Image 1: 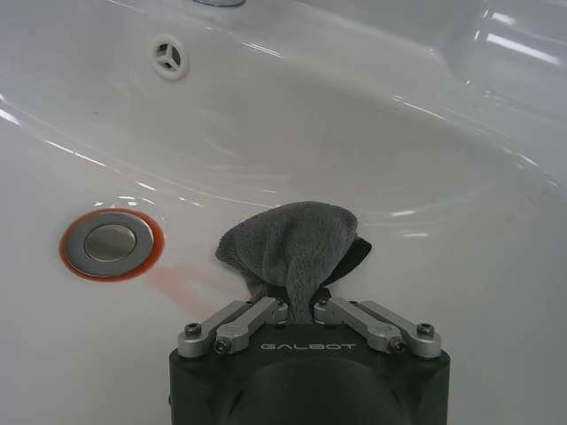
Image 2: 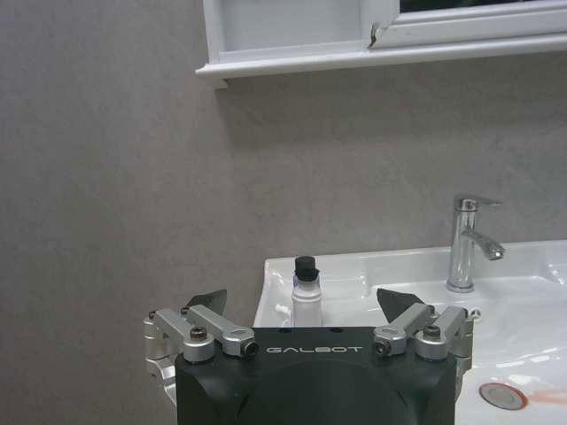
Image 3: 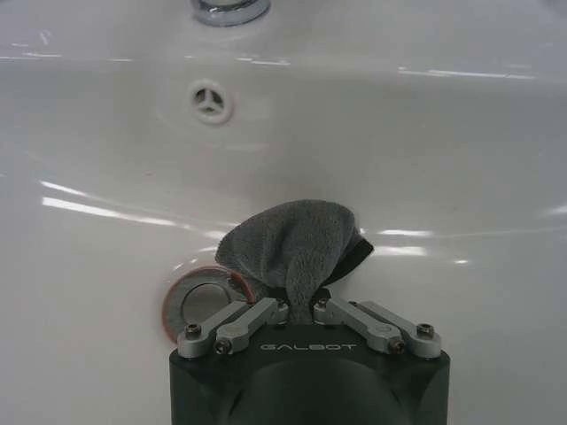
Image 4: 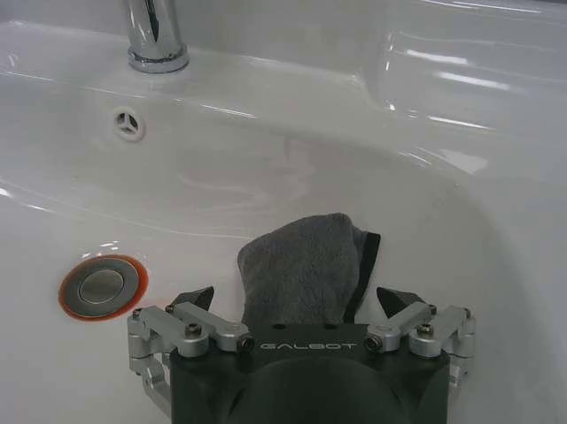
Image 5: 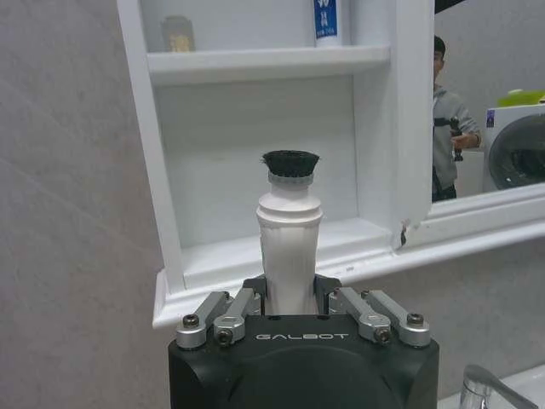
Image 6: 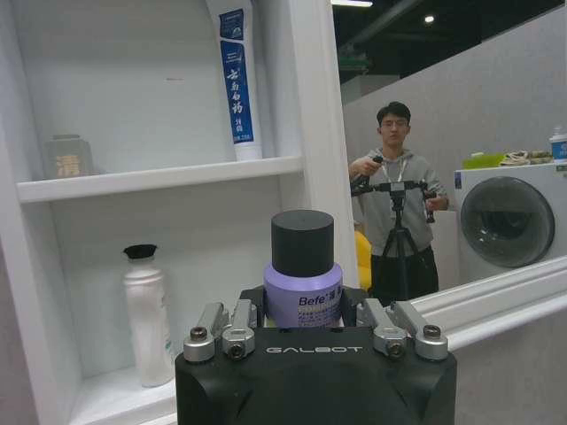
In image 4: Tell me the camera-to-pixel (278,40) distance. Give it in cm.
30.7 cm
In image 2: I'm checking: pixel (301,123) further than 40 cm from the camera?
Yep
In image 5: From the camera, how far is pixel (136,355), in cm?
46.7 cm
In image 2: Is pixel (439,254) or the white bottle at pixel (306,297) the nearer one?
The white bottle at pixel (306,297)
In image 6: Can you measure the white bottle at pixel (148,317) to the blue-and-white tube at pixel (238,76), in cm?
28.0 cm
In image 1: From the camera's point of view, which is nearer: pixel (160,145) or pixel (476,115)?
Pixel (476,115)
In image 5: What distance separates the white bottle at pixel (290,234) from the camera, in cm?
19.7 cm
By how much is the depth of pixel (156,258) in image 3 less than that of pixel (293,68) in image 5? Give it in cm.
12.2 cm
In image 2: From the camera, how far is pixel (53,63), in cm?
70.4 cm
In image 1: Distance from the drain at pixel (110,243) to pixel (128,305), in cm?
5.0 cm
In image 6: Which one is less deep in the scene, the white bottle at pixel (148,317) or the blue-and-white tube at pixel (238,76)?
The white bottle
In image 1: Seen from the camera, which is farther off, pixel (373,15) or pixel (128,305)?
Pixel (373,15)
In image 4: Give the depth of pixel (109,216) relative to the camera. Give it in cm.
31.9 cm
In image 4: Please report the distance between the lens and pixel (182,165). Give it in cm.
28.9 cm
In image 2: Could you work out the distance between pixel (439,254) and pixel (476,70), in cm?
37.8 cm
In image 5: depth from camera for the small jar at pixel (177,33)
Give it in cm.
36.5 cm
